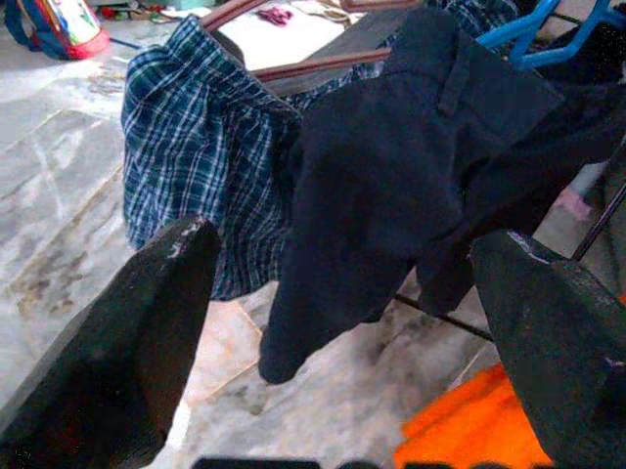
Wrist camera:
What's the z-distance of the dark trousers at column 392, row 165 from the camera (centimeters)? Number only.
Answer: 21.4
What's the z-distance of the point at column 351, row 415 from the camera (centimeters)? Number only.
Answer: 81.1
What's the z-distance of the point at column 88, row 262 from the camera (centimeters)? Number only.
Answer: 93.5
